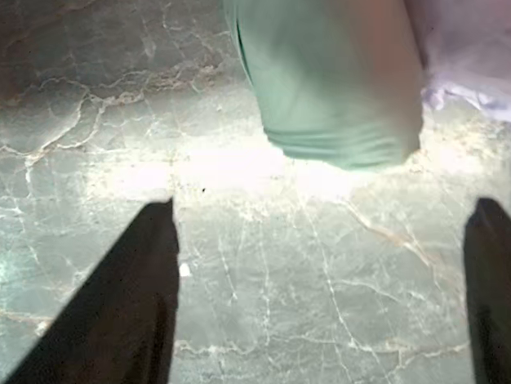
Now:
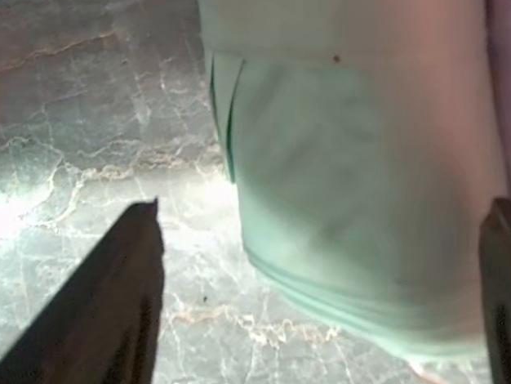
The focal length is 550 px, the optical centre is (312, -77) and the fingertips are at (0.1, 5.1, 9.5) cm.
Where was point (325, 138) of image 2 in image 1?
[291, 23]
